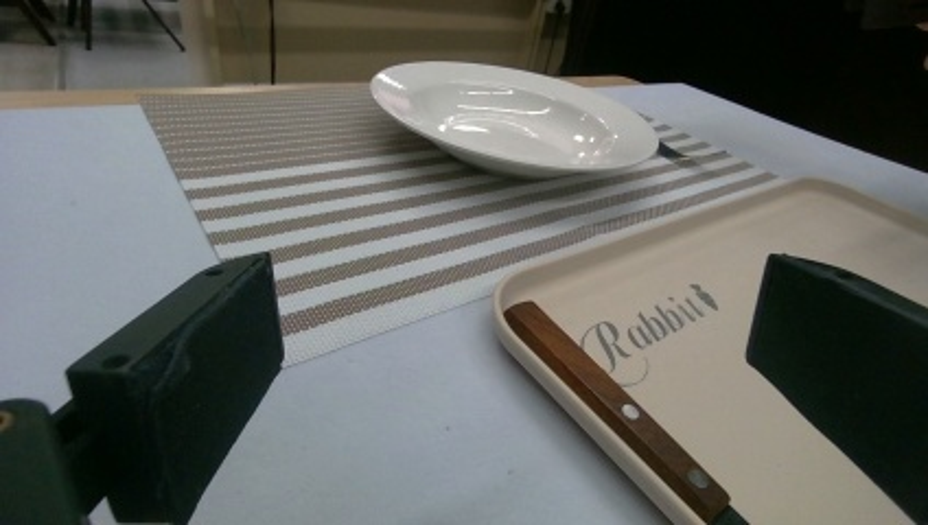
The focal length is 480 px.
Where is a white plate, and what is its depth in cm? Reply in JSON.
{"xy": [519, 123], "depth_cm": 40.3}
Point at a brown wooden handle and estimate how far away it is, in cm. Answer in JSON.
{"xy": [539, 333], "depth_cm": 18.4}
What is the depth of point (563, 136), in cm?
39.0
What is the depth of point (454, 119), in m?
0.384
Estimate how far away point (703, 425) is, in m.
0.177
